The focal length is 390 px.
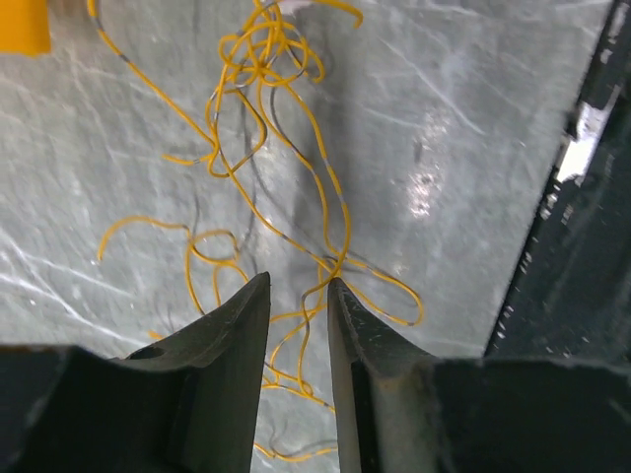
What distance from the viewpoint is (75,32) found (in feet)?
0.499

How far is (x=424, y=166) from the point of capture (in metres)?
0.162

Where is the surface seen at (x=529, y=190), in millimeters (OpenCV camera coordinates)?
(91, -20, 162)

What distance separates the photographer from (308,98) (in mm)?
155

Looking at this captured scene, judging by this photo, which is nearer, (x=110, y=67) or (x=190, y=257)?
(x=110, y=67)

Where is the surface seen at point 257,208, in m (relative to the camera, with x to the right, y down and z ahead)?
(-0.026, -0.014, 0.176)

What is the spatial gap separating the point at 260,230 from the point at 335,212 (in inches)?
1.42

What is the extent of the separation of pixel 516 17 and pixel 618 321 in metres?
0.145

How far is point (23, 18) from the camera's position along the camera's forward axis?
122 mm

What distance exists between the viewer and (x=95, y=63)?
0.513ft

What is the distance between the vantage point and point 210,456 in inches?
2.85

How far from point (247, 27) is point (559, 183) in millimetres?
141

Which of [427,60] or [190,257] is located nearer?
[427,60]

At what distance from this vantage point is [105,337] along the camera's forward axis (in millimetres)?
216

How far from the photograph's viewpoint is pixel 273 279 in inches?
7.51

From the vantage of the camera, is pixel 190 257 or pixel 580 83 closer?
pixel 580 83

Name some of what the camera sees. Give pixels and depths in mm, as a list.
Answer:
- grey bench (463, 89): 148 mm

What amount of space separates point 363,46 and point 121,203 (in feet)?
0.420
